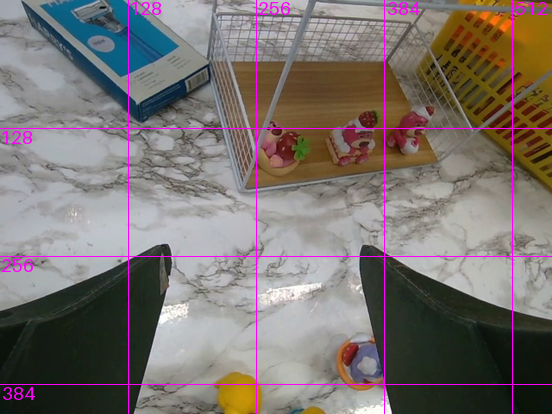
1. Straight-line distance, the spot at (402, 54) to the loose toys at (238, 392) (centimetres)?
58.2
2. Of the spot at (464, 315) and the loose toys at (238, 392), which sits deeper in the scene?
loose toys at (238, 392)
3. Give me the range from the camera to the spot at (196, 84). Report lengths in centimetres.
42.2
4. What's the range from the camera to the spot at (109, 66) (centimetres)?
37.9
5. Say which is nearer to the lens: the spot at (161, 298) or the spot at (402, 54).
spot at (161, 298)
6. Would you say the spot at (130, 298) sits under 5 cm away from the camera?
No
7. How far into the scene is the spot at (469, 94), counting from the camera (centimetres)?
52.6
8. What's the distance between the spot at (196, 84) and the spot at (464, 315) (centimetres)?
41.8
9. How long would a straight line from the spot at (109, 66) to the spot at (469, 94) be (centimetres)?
51.4
